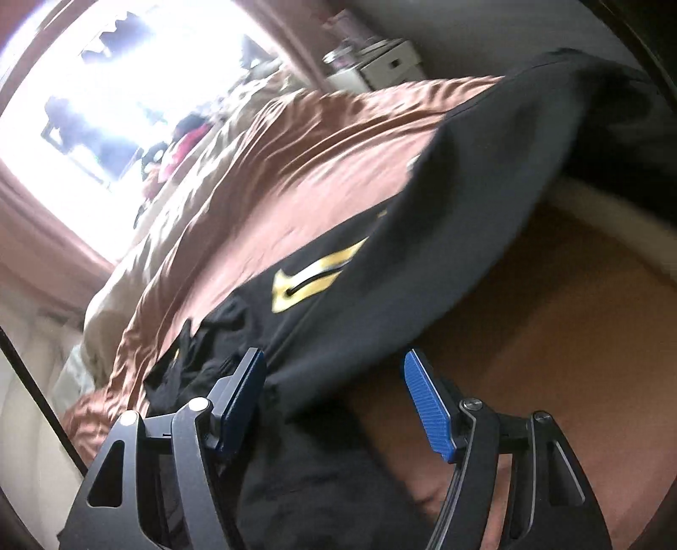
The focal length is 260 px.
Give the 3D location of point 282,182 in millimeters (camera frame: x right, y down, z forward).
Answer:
(-106, -210, 500)

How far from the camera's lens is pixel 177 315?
1.850ft

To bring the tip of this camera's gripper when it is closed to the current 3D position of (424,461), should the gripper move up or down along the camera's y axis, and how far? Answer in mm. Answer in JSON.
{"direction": "down", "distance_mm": 81}

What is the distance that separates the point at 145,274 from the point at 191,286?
0.409 meters

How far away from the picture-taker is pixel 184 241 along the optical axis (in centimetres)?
57.4

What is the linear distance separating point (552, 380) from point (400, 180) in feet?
0.841

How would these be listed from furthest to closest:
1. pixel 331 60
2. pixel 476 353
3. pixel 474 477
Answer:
pixel 331 60, pixel 476 353, pixel 474 477

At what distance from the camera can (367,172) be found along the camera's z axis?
0.339 m

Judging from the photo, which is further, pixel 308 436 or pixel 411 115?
pixel 411 115

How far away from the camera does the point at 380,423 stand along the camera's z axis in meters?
0.173

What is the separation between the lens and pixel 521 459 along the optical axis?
5.2 cm

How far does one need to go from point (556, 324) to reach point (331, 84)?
136.2cm

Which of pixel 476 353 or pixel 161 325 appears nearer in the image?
pixel 476 353

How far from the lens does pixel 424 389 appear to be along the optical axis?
8.6 centimetres

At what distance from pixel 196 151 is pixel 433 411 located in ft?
4.954

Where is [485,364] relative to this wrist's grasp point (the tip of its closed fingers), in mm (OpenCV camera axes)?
(98, 15, 20)

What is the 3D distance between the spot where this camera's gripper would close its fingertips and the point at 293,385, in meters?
0.089

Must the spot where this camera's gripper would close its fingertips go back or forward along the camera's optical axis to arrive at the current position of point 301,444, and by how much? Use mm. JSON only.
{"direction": "forward", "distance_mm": 62}

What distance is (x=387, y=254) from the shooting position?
0.589 feet

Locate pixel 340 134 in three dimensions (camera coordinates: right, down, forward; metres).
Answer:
(0.011, -0.282, 0.434)

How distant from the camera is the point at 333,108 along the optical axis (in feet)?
1.634

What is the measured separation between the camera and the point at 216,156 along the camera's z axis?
2.444ft

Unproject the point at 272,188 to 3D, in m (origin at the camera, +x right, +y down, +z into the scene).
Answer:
(-0.129, -0.204, 0.516)

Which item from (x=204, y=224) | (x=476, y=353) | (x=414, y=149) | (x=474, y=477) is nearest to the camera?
(x=474, y=477)

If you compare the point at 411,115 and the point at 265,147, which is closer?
the point at 411,115

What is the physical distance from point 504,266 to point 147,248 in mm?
1067

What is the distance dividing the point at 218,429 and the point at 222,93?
1.679 m
